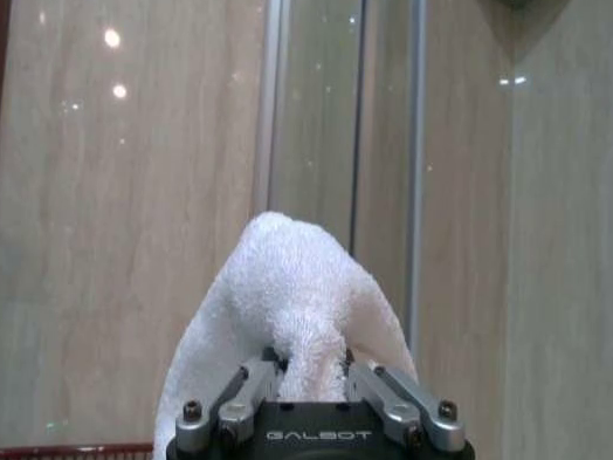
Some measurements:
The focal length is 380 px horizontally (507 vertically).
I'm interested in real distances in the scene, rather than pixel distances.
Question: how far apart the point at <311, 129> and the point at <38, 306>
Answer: Looks like 62.9 cm.

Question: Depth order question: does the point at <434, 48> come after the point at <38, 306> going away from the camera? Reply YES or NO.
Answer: YES

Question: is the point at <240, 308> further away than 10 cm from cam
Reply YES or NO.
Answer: YES

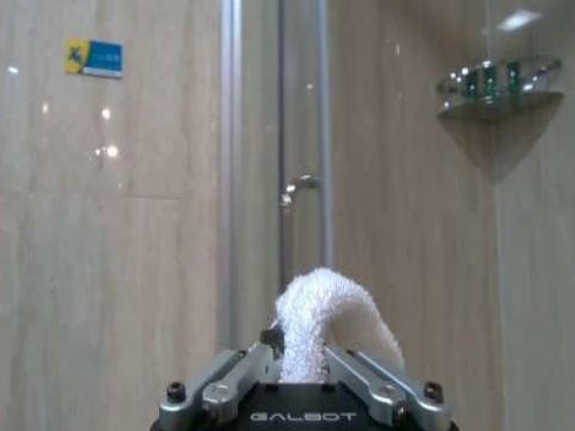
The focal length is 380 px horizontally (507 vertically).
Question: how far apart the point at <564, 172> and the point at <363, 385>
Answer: Looks like 113.3 cm.

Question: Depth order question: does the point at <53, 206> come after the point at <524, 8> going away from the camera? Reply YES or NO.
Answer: NO

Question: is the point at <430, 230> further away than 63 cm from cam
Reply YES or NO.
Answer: YES

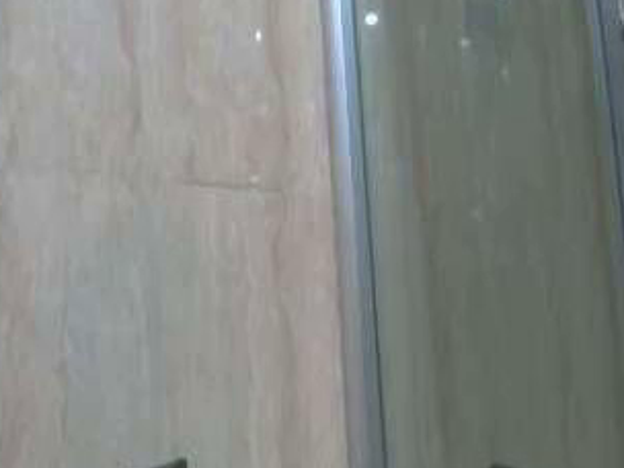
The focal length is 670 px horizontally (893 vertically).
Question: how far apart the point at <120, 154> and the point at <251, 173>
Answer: Looks like 16.2 cm.

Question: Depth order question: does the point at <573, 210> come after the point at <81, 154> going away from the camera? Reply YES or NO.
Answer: NO

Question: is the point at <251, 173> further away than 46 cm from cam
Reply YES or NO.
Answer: YES

